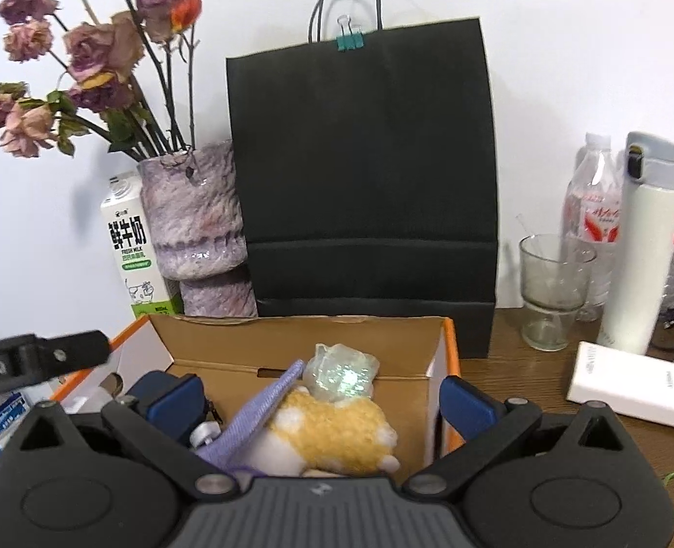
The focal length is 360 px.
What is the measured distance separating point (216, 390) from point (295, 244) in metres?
0.17

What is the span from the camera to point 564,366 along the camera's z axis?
31.3cm

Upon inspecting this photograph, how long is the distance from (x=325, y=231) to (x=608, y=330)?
31.2 centimetres

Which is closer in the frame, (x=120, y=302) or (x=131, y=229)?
(x=131, y=229)

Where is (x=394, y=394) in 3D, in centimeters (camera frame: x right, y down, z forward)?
(5.3, 10.9, 31.6)

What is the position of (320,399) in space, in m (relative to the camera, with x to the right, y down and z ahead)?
(-0.012, 0.090, 0.251)

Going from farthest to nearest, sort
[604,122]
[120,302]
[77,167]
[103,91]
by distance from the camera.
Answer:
[120,302] → [77,167] → [604,122] → [103,91]

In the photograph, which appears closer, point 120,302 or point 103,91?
point 103,91

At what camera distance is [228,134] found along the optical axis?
1.452 ft

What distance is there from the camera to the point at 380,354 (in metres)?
0.33

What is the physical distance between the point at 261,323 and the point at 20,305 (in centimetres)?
98.1

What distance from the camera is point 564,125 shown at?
0.34m

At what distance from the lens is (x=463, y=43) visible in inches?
9.59

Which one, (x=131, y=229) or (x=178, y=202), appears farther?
(x=131, y=229)

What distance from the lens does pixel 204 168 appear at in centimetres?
36.2

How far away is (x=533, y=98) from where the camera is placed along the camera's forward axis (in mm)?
342

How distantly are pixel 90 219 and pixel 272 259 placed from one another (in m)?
0.45

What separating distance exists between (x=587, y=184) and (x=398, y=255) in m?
0.24

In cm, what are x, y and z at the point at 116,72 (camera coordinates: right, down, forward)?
(-19.9, -18.9, 25.0)

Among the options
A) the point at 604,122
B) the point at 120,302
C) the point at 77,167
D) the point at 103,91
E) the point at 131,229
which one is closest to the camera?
the point at 103,91

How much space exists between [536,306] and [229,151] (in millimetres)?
372

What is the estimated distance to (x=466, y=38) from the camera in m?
0.24

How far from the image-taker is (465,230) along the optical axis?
31.0cm
